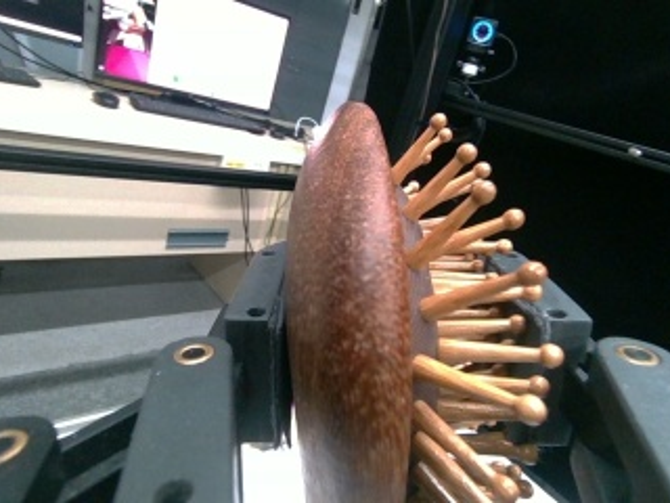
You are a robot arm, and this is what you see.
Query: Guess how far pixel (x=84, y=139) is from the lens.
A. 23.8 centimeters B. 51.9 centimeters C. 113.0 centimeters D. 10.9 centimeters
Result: C
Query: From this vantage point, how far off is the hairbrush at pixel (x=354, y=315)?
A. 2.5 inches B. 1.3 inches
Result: A
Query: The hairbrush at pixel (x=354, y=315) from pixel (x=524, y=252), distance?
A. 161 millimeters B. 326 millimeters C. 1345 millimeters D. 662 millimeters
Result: C
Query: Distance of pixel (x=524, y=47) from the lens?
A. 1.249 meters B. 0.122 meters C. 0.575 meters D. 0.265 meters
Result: A
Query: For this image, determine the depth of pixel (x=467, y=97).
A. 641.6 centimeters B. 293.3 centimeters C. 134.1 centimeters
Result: C
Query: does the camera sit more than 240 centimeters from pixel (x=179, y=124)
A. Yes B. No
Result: B
